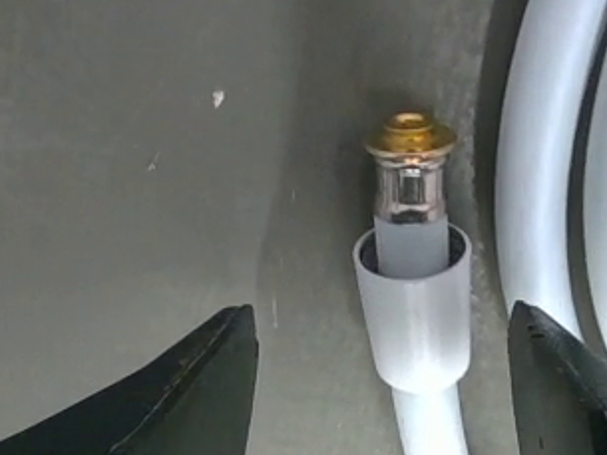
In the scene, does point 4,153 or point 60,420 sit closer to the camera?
point 60,420

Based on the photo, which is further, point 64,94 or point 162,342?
point 162,342

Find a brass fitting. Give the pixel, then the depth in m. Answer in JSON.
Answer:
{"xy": [410, 136], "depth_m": 0.136}

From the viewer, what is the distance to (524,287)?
151 mm

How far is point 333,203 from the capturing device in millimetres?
152

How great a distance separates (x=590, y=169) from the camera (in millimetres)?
135

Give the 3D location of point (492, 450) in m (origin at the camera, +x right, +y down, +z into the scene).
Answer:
(0.046, 0.054, 0.185)

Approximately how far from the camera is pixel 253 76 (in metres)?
0.140

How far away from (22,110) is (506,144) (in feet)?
0.285

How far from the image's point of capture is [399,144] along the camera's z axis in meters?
0.135

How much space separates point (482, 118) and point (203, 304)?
0.067m

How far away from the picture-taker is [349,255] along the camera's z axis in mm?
158

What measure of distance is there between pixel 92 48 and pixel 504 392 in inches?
4.52

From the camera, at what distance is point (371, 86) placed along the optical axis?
0.465 feet

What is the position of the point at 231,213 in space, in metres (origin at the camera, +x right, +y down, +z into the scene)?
(-0.013, -0.003, 0.152)

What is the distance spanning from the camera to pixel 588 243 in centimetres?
14.2

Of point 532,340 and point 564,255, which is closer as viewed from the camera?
point 532,340

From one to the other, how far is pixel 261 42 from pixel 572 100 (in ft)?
0.180
